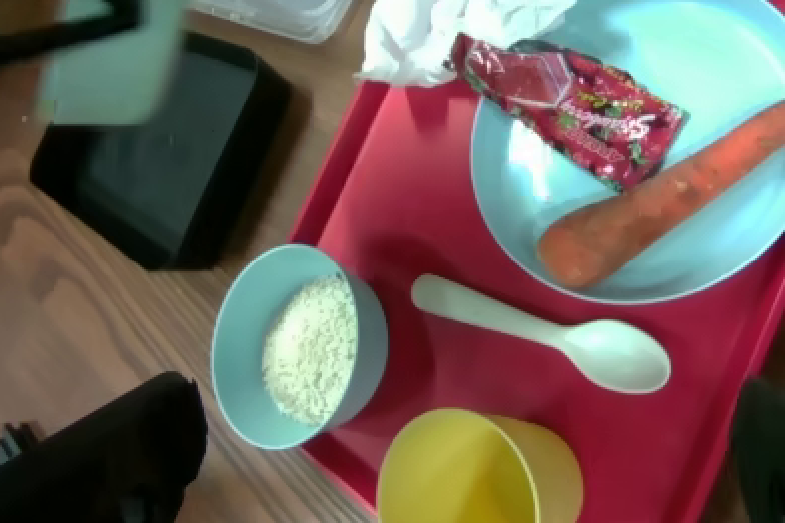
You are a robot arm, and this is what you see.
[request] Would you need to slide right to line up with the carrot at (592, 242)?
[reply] Yes
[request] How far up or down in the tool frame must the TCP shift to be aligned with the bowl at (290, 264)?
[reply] Down: 15.7 centimeters
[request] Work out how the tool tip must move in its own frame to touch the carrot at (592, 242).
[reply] Right: 6.0 centimeters; down: 8.9 centimeters; forward: 19.6 centimeters
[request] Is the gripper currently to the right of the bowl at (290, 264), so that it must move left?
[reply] Yes
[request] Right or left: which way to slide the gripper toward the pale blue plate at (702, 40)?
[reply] Right
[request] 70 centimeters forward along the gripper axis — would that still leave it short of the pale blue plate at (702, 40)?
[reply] No
